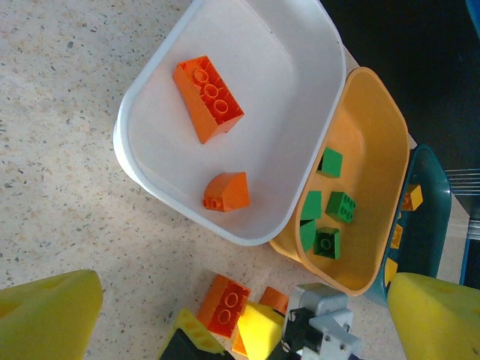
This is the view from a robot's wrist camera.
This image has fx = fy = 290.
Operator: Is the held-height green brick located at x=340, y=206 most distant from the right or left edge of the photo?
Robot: left
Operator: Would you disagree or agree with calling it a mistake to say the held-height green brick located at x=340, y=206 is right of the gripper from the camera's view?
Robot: disagree
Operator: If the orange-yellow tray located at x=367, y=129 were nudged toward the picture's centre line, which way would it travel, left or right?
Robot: left
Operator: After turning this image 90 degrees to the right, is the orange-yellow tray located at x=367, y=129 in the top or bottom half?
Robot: bottom
